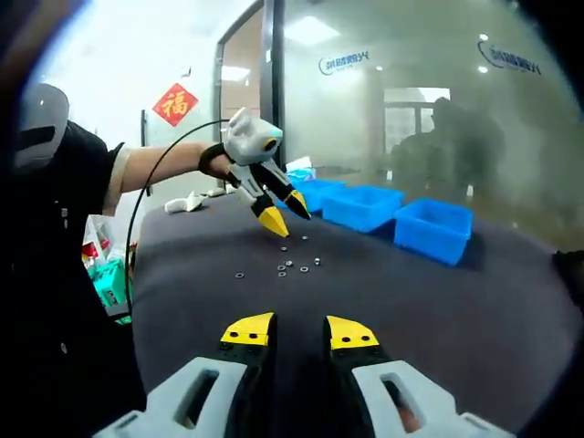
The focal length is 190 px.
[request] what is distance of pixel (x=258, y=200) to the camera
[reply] 0.263 metres
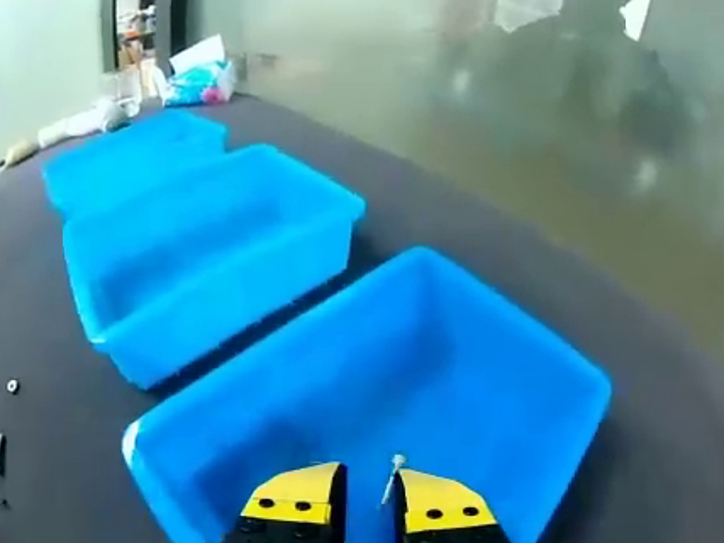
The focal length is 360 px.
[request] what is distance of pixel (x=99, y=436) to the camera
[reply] 0.131 metres
